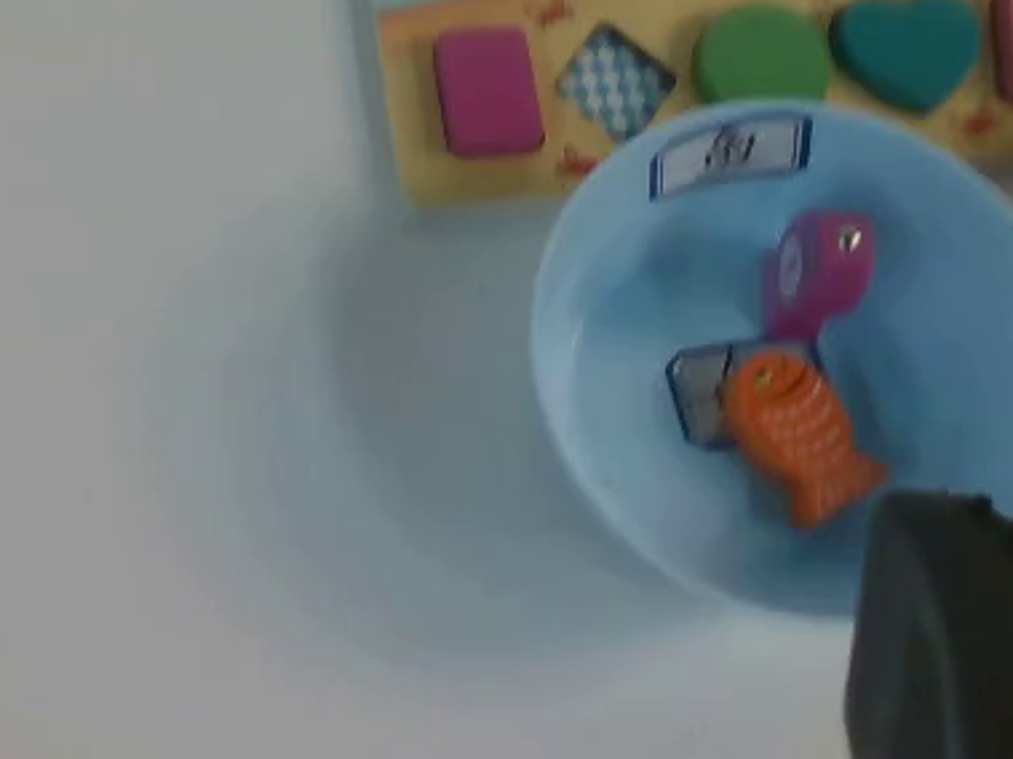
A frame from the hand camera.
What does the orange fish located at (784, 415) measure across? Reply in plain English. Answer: To fit around the orange fish located at (784, 415), the fingers should spread 0.024 metres.
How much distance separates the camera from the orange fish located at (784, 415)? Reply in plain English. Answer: The distance from the camera to the orange fish located at (784, 415) is 0.374 metres.
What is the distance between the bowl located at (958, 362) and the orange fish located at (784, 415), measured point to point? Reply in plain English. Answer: Measured point to point, the bowl located at (958, 362) and the orange fish located at (784, 415) are 0.045 metres apart.
